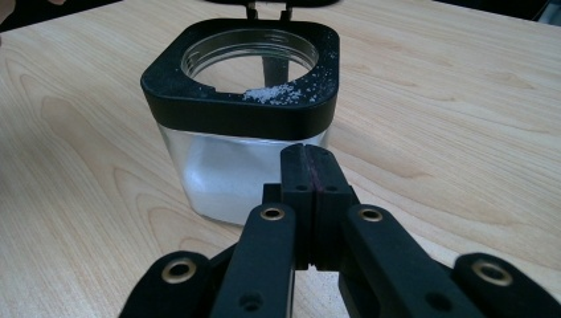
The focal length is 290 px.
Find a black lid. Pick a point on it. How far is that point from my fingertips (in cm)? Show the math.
Where the fingertips would meet: at (302, 175), depth ≈ 11.2 cm
Black lid: at (192, 109), depth ≈ 9.7 cm
Forward = object depth − fingertip depth = 9.7 − 11.2 = -1.5 cm
Right of the fingertips ≈ -3.8 cm
Down from the fingertips ≈ -2.3 cm
Distance = √(forward² + right² + down²) = √((-1.5)² + (-3.8)² + (-2.3)²) = 4.7 cm
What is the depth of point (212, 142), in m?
0.11
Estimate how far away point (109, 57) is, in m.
0.30
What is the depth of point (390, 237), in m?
0.06
